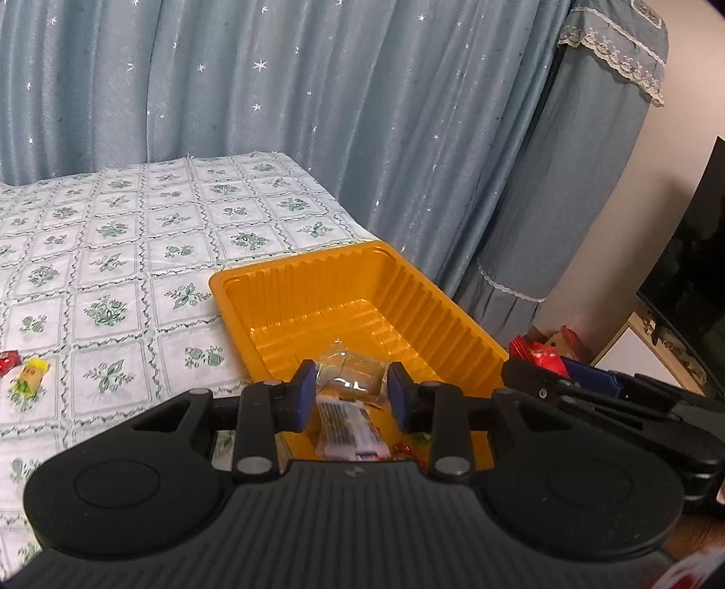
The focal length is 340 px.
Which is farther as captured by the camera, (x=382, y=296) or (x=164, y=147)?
(x=164, y=147)

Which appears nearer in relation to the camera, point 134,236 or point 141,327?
point 141,327

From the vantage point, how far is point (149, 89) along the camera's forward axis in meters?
0.516

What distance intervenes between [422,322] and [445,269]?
3.899 feet

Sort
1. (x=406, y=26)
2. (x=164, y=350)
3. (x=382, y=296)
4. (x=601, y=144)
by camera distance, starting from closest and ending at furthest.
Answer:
(x=164, y=350) < (x=382, y=296) < (x=406, y=26) < (x=601, y=144)

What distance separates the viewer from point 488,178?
120.3 cm

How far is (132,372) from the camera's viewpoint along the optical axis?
0.846ft

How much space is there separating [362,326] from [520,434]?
0.310 metres

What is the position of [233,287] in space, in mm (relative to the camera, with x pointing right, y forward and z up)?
(-112, 301, 0)

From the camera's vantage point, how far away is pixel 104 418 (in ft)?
0.701

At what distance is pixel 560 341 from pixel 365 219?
975 mm

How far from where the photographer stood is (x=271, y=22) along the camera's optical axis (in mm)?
546

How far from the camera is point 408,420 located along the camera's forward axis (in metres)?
0.101

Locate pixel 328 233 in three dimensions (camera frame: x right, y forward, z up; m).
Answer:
(-0.037, 0.498, 0.079)

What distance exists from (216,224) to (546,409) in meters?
0.476

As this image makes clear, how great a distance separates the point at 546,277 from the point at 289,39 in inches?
47.16

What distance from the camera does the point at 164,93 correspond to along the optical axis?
21.39 inches

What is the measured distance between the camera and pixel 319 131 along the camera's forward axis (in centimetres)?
86.0

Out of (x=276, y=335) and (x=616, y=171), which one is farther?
(x=616, y=171)

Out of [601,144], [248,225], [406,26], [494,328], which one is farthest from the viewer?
[494,328]

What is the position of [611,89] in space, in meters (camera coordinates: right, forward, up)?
(0.847, 0.718, 0.649)

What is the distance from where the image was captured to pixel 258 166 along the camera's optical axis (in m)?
0.656

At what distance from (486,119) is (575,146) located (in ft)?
1.086
